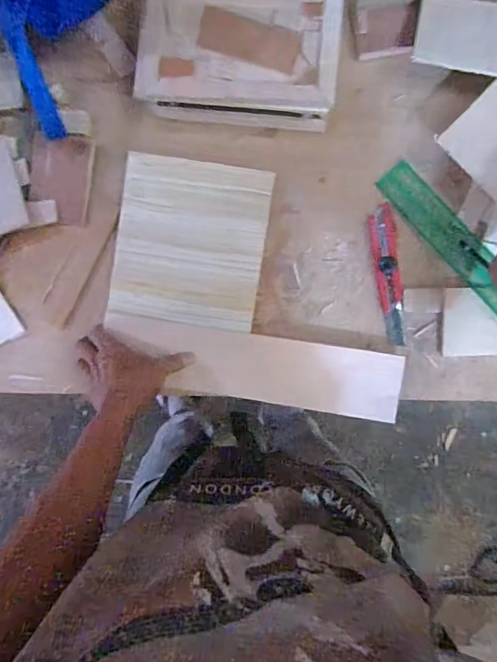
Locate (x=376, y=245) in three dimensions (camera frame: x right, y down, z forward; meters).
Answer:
(0.165, -0.110, 0.563)

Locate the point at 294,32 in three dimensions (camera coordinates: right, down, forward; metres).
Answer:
(0.051, -0.332, 0.483)

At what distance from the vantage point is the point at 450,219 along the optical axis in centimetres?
54.9

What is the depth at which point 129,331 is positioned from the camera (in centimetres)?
56.2

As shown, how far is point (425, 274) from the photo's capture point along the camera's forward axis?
1.834 ft

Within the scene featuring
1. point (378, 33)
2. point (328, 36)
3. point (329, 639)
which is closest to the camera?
point (329, 639)

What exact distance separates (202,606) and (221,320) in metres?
0.367

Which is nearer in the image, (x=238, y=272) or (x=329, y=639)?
(x=329, y=639)

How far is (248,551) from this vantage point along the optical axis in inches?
12.31

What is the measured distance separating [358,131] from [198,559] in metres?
0.510

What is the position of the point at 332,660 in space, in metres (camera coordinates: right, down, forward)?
(0.039, 0.153, 0.210)

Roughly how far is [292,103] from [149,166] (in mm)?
190

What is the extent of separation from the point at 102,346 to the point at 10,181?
0.817ft

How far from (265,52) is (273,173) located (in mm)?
132

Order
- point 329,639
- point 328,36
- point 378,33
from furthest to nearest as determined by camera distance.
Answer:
point 378,33
point 328,36
point 329,639

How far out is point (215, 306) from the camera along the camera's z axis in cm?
58.2

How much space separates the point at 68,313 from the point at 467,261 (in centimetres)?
52.1

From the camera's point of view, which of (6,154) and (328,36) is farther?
(6,154)

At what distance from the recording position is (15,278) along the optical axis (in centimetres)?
57.9

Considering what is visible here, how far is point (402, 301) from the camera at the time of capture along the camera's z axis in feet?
1.864

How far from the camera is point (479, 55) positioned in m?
0.503

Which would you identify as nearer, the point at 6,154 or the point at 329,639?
the point at 329,639

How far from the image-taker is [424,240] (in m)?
0.554
